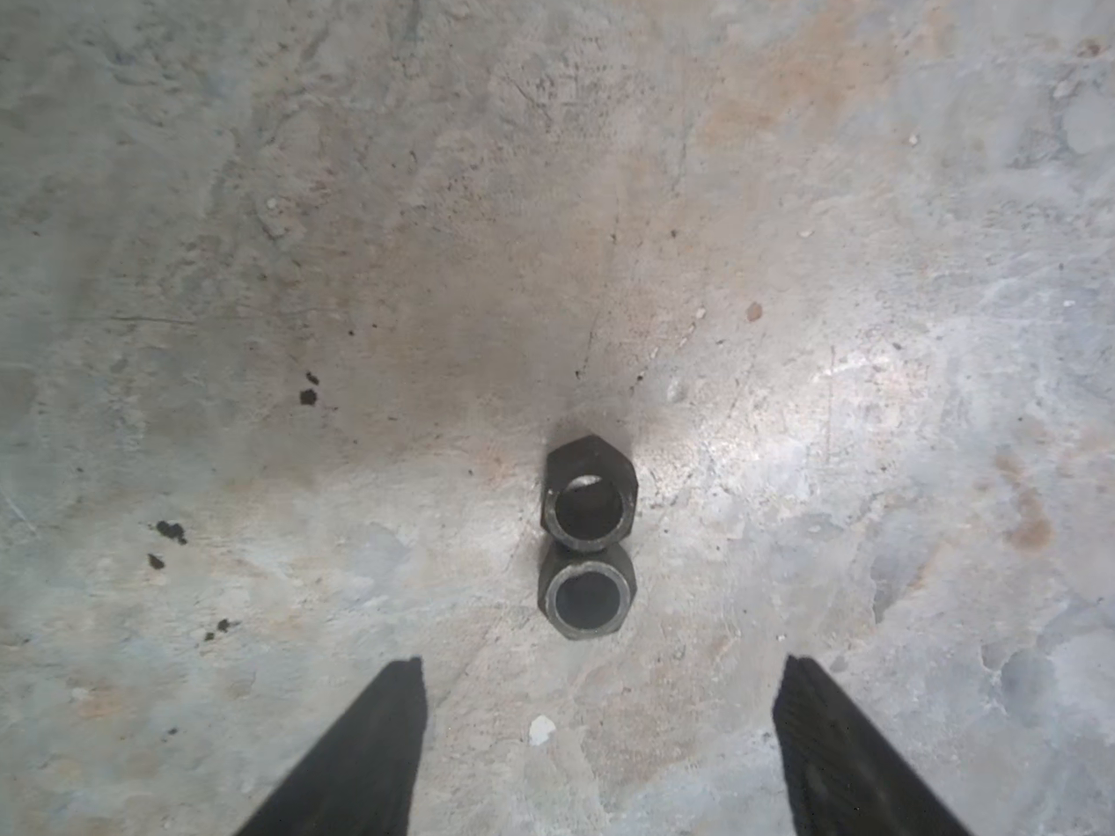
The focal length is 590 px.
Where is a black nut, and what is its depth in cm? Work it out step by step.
Location: (591, 475)
Edge pixels: (544, 488), (636, 499)
Size in pixels = √((636 - 544)² + (499 - 488)²) = 93 px
Actual size ≈ 2.1 cm
Depth = focal length × actual size / size in pixels = 590 × 2.1 / 93 = 13.3 cm
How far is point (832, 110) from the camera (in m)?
0.124
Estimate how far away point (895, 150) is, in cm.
12.7
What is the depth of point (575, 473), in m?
0.136
